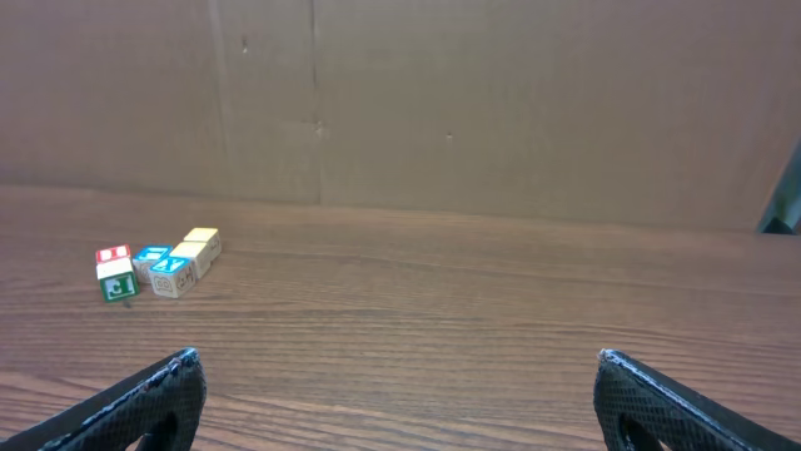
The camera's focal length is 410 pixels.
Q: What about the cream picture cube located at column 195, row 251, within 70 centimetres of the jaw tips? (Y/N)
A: Y
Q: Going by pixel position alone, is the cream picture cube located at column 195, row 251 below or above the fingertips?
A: above
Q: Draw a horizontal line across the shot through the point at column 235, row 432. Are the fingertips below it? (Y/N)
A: N
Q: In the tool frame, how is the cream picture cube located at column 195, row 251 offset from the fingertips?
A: left by 22.2 centimetres; down by 14.0 centimetres; forward by 31.6 centimetres
